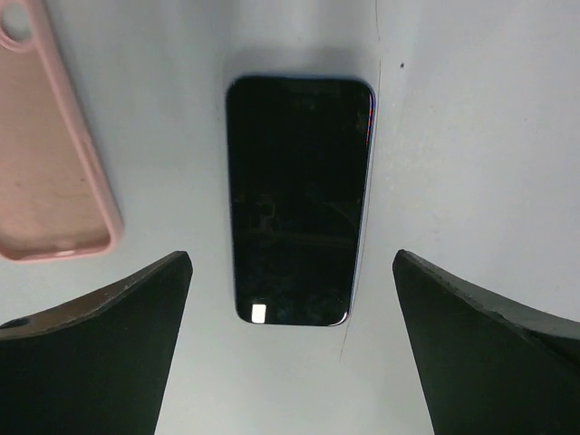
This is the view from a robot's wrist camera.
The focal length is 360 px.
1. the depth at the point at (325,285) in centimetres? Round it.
22
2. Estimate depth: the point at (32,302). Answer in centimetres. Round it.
23
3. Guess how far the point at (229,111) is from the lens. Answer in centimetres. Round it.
18
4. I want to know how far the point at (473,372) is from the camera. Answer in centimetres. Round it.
8
